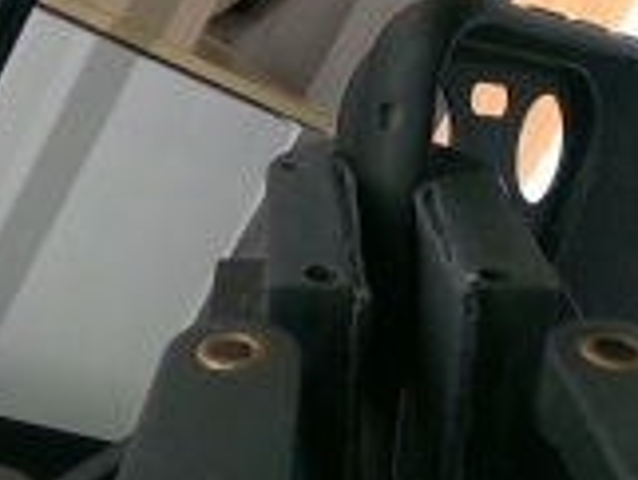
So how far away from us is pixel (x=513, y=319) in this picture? About 7.9 cm.
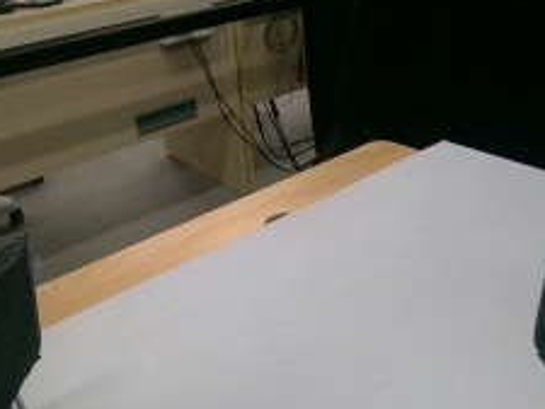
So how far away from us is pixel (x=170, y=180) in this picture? About 208.4 cm.
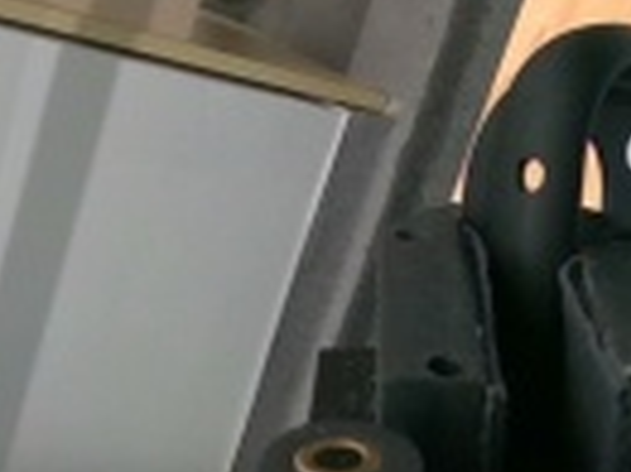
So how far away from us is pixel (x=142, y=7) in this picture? About 132.9 cm.
